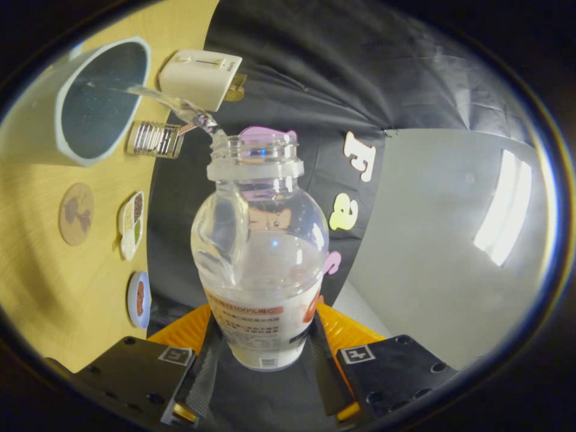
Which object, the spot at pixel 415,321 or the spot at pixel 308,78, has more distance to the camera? The spot at pixel 415,321
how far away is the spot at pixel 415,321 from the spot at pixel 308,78 208.0 cm
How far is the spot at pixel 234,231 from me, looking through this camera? 7.3 cm
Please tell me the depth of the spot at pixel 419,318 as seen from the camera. 114.5 cm
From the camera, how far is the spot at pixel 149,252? 61.8 cm
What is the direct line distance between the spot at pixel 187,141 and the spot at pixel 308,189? 63.4 cm
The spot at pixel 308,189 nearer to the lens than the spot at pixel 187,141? No
